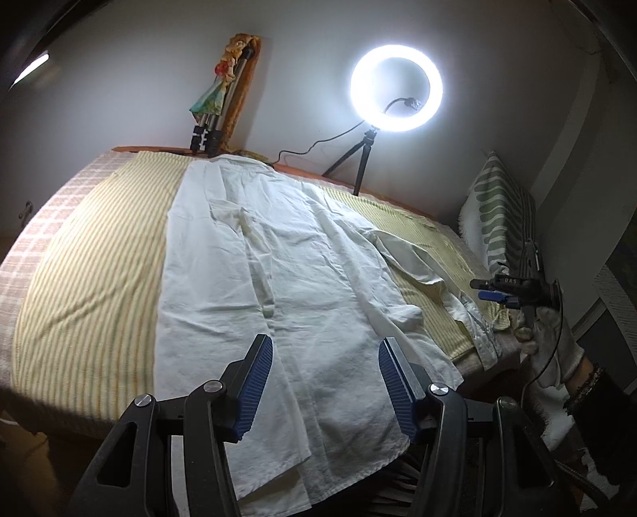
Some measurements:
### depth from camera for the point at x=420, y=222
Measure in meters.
approximately 0.725 meters

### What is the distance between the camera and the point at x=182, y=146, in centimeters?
approximately 54.2 centimeters

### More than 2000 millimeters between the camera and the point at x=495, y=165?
no

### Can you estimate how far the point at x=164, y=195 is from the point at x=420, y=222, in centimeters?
approximately 69.1 centimeters

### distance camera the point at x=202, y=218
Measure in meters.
approximately 0.296 meters

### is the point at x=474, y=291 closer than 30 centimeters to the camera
no

